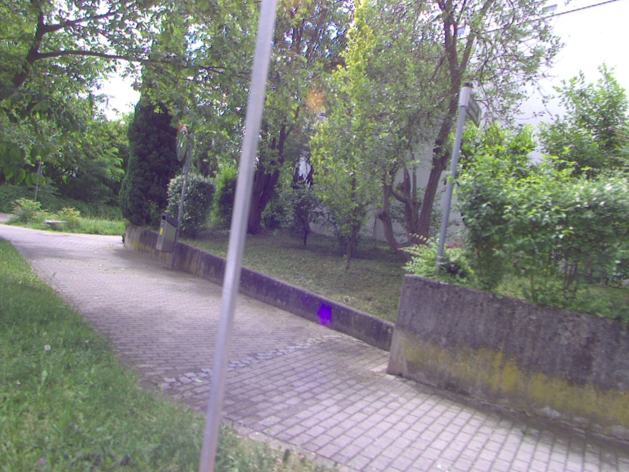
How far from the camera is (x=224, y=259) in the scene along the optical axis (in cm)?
1029

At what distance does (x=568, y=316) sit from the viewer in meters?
4.59

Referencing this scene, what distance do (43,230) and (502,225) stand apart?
17.3 meters

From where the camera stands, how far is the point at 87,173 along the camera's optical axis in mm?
30202

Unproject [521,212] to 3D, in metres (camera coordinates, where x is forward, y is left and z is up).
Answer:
(4.73, -1.90, 0.21)

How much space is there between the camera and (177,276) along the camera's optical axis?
10680mm

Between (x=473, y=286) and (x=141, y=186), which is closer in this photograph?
(x=473, y=286)

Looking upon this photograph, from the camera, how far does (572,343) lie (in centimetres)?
453

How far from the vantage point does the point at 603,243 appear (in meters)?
4.62

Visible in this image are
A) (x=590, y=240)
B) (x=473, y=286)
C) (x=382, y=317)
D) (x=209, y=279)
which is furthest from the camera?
(x=209, y=279)

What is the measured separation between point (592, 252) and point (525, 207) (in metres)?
0.66

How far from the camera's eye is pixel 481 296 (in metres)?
4.92

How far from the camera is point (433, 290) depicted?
5.12m

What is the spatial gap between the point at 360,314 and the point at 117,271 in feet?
18.7

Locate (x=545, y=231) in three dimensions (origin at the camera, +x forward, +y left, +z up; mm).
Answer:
(4616, -2067, 39)

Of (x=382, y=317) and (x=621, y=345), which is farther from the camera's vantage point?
(x=382, y=317)

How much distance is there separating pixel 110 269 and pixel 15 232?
7823mm

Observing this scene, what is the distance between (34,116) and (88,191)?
91.3ft

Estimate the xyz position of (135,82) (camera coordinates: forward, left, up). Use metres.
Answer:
(6.83, 2.47, 2.02)

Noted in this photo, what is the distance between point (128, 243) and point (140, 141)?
3.09 m

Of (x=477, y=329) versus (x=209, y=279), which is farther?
(x=209, y=279)

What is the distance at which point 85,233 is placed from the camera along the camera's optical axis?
19.0 metres

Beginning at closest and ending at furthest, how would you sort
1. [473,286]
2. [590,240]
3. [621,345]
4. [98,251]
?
[621,345] < [590,240] < [473,286] < [98,251]
